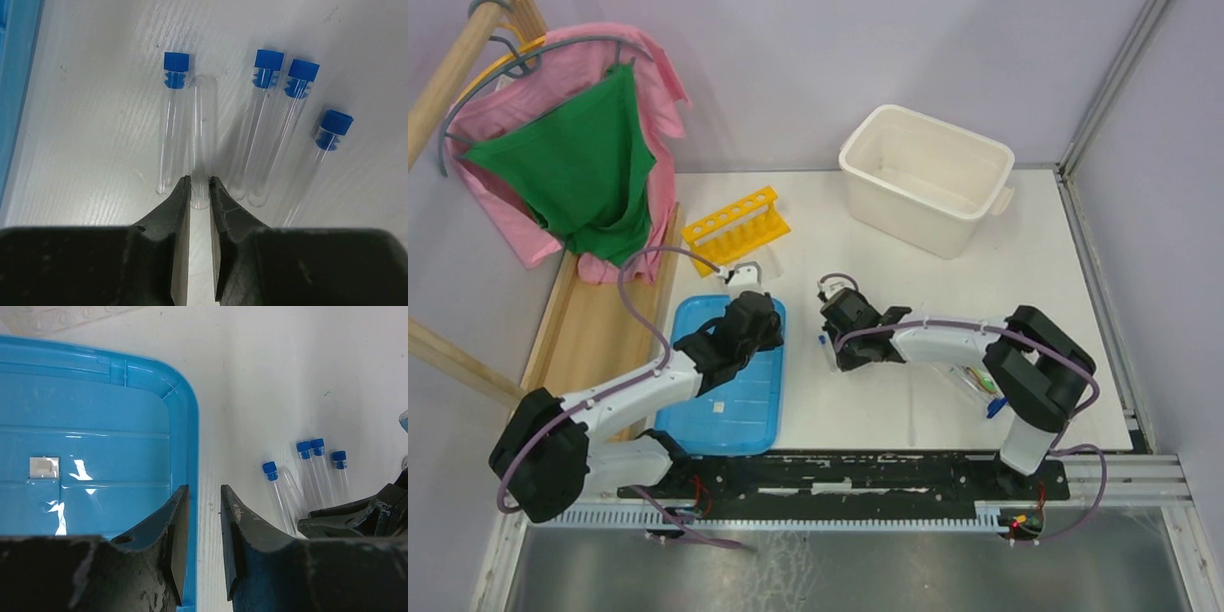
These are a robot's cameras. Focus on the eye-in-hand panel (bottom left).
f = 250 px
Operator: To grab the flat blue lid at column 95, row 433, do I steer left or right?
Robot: Left, that's it.
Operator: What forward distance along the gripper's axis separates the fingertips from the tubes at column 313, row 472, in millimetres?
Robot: Approx. 77 mm.
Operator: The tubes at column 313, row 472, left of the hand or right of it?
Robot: Right, no doubt.
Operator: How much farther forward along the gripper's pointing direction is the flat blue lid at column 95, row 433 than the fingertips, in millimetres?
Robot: Roughly 64 mm ahead of the tips.
